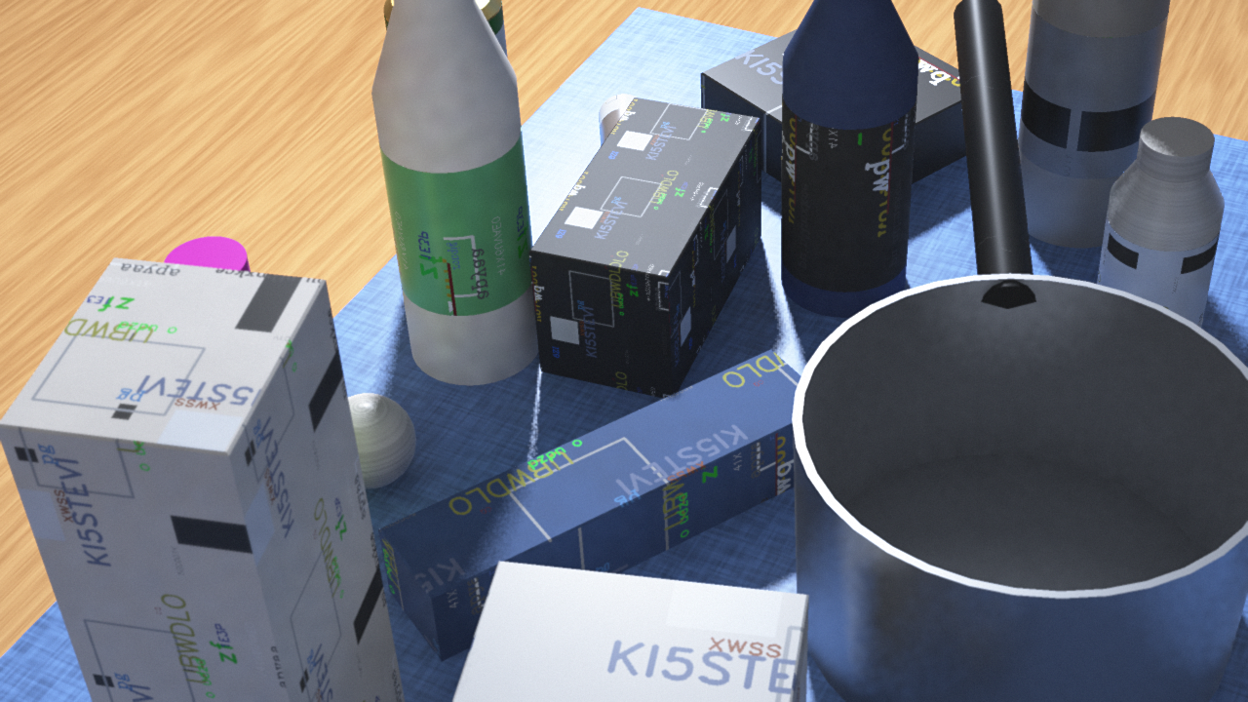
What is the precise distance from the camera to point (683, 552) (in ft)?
2.501

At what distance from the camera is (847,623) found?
670 millimetres

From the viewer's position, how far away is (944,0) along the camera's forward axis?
2476mm

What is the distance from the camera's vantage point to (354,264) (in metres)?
2.096

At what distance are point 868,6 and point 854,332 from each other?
0.495ft

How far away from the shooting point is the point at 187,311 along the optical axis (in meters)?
0.563

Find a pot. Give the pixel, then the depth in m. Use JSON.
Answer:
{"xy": [1019, 470], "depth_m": 0.783}

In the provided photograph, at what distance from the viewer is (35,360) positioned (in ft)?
6.542

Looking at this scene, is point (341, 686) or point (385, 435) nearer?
point (341, 686)

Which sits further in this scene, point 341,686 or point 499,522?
point 499,522

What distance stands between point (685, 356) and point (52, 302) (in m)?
1.395

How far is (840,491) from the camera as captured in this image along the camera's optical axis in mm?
765

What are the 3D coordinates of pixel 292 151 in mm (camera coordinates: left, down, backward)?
(399, -239, -2275)

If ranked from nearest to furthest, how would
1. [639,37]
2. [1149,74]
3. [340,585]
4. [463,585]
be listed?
[340,585], [463,585], [1149,74], [639,37]

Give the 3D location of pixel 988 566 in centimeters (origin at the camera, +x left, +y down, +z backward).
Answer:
(-14.3, 8.5, -74.3)

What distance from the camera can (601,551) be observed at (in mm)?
740

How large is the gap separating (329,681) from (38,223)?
5.552 feet

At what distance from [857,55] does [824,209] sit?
0.250 feet

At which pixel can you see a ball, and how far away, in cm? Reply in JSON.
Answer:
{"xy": [381, 438], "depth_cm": 77.4}
